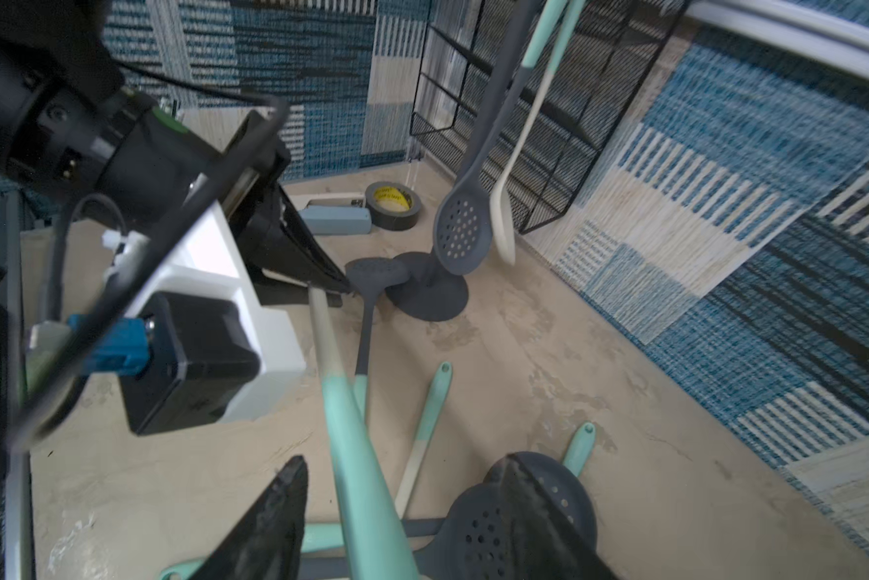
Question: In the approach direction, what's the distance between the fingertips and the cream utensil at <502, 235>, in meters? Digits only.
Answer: 0.328

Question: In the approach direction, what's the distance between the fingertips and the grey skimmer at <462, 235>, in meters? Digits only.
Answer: 0.349

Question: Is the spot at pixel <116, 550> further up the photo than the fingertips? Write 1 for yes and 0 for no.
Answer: 0

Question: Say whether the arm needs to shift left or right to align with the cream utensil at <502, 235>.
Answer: right

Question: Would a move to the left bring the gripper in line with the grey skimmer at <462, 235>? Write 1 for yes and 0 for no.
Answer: 0

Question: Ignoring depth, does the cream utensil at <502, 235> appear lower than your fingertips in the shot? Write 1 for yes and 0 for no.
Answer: 0

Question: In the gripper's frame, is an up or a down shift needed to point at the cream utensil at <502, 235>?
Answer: down

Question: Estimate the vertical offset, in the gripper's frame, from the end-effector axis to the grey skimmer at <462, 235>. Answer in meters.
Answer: down: 0.042

